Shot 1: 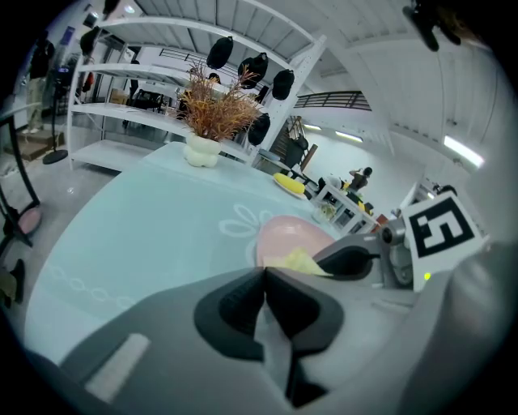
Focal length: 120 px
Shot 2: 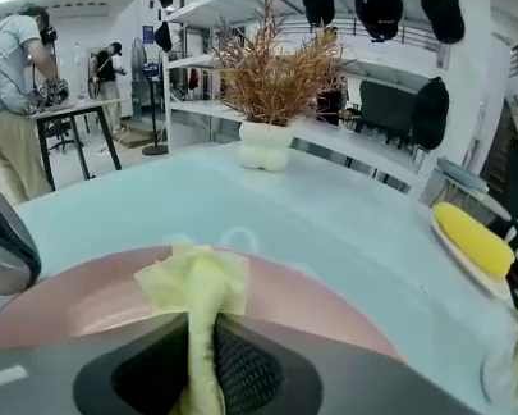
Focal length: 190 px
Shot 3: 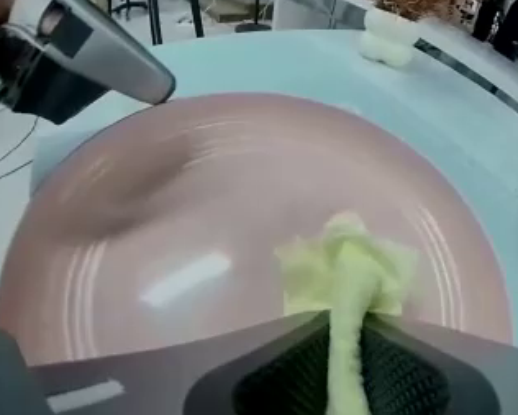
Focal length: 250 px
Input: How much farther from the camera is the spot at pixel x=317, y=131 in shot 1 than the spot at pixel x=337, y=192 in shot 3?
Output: 457 centimetres
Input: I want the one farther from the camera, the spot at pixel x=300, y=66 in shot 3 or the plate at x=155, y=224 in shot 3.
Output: the spot at pixel x=300, y=66 in shot 3
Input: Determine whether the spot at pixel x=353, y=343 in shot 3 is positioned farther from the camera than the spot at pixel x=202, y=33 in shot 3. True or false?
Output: false
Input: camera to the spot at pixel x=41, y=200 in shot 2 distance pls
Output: 17 centimetres
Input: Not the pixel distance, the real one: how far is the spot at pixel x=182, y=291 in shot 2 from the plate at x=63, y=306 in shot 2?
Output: 8 centimetres
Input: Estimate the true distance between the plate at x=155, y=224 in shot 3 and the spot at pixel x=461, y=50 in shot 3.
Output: 112 centimetres
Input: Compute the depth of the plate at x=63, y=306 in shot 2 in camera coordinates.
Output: 7 centimetres
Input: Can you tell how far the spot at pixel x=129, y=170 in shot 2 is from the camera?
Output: 28 centimetres
